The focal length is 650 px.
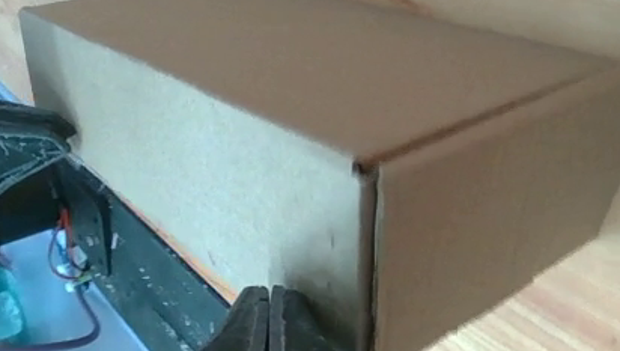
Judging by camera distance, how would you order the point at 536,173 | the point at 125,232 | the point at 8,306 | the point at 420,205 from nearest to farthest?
the point at 420,205 < the point at 536,173 < the point at 125,232 < the point at 8,306

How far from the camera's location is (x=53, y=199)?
529mm

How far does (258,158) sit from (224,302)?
262 millimetres

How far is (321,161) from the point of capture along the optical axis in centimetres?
11.6

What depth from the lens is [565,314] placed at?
0.199m

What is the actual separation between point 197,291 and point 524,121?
0.998 feet

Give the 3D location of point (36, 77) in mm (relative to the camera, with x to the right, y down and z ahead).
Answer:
(-102, -36, 238)

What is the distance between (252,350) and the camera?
0.099 m

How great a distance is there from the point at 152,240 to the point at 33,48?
0.721 feet

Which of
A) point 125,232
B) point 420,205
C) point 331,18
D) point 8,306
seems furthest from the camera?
point 8,306

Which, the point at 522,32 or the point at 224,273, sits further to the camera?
the point at 522,32

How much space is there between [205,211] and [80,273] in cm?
45.0

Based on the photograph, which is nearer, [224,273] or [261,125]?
[261,125]

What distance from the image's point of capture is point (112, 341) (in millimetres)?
576

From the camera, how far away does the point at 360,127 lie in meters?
0.123

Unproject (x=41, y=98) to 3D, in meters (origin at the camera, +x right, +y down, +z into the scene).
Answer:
(-0.102, -0.029, 0.241)

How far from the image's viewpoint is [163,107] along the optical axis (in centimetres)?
16.3

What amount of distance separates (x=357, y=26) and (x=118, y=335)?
0.439 m

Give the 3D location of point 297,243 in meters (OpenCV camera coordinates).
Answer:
(-0.003, 0.014, 0.129)

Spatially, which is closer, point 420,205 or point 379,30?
point 420,205

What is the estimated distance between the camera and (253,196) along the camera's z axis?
138mm

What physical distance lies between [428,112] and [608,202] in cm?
7.4

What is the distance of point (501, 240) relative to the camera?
142 mm
